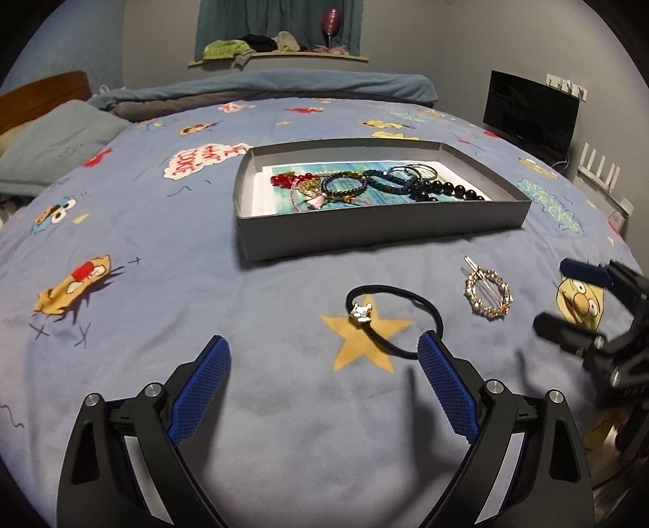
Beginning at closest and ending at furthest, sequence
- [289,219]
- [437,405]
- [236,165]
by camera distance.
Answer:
[437,405] → [289,219] → [236,165]

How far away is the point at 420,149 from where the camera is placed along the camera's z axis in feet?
1.08

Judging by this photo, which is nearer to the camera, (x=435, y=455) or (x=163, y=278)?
(x=435, y=455)

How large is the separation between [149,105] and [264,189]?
1082 millimetres

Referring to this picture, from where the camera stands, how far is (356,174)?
0.906 ft

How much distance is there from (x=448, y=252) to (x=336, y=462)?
165mm

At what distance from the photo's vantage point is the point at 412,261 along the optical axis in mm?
172

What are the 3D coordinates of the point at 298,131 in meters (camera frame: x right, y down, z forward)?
(-0.052, -0.281, 0.458)

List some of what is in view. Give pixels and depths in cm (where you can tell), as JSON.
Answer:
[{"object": "gold ring-shaped hair clip", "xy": [489, 295]}, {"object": "silver charm", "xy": [362, 312], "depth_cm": 14.0}, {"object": "black monitor", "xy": [531, 114]}, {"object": "grey shallow box", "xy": [381, 228], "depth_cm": 17.5}, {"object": "grey pillow", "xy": [53, 142]}, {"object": "folded blue blanket", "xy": [264, 87], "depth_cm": 88.9}]

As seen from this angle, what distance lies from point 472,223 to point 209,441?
0.24 meters

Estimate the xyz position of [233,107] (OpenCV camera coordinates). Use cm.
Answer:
(-33.6, -59.7, 74.1)

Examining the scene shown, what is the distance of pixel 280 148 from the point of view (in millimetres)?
293

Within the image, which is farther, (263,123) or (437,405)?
(263,123)

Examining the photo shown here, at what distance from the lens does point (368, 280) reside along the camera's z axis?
0.16m

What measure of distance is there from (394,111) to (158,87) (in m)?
1.07

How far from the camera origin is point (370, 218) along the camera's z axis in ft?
0.55

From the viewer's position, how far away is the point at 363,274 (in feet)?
0.54

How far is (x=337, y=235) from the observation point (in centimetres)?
17.2
